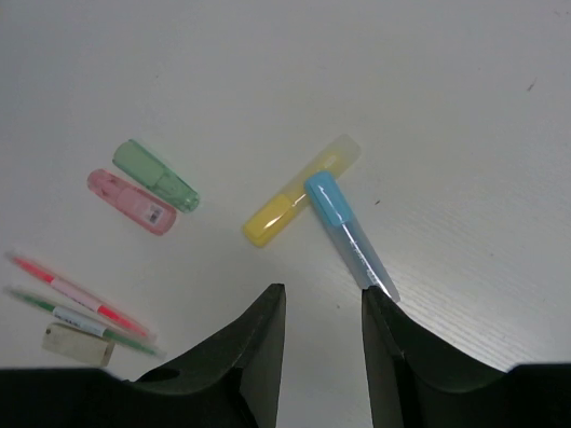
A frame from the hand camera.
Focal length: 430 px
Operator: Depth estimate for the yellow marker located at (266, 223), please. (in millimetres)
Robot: about 339 millimetres
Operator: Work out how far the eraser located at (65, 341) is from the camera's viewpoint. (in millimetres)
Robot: about 340 millimetres
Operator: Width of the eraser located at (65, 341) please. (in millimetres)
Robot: about 21 millimetres
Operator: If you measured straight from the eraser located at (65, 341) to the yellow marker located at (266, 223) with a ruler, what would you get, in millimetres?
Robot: about 189 millimetres
